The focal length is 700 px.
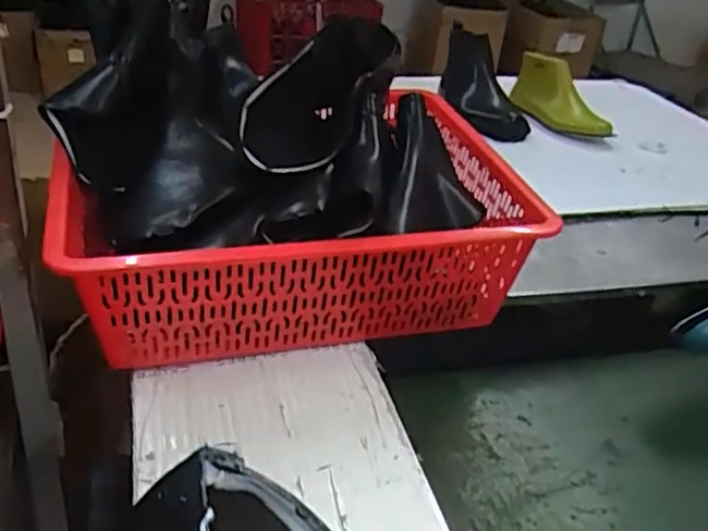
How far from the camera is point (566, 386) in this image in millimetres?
792

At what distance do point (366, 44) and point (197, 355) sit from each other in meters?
0.368

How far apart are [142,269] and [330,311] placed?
0.189m

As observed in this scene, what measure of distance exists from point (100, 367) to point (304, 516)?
88.1 cm

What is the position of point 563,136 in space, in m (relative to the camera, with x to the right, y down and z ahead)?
(0.386, -0.237, 1.283)

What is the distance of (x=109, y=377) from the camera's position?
1055 millimetres

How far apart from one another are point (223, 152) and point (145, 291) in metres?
0.179

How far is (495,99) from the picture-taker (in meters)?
1.256

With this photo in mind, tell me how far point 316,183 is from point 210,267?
6.49 inches

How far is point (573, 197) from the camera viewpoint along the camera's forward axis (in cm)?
120.9

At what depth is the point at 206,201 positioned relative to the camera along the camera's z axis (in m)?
0.675

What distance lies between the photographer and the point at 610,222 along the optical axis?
3.439ft

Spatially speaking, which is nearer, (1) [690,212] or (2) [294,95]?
(2) [294,95]

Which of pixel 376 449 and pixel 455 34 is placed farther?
pixel 455 34

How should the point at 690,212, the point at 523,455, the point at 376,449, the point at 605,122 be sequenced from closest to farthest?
the point at 376,449 < the point at 523,455 < the point at 690,212 < the point at 605,122

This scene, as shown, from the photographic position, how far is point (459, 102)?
1.302 m

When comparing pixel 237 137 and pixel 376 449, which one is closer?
pixel 376 449

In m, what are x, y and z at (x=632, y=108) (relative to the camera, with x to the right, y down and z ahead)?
(0.538, -0.304, 1.348)

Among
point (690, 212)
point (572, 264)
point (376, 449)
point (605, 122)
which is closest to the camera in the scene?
point (376, 449)

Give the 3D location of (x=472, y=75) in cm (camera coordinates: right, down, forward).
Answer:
(21.6, -34.8, 127.7)

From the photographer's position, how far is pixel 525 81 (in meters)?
1.377

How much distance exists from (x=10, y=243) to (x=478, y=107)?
887 mm

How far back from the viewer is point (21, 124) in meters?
0.663
